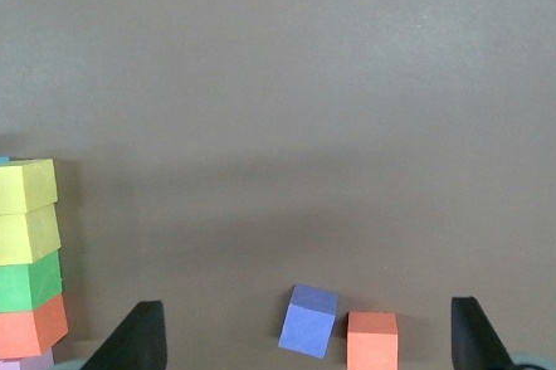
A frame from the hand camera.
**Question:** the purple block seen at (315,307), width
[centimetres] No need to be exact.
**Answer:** 6 centimetres

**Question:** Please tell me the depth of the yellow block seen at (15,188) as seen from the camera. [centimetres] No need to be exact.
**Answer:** 58 centimetres

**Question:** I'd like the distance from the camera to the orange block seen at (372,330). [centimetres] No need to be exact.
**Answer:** 61 centimetres

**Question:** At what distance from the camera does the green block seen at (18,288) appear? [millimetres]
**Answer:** 595 millimetres

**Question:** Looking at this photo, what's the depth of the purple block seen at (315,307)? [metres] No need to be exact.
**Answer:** 0.60 metres

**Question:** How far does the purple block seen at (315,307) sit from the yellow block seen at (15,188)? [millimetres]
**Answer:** 391 millimetres

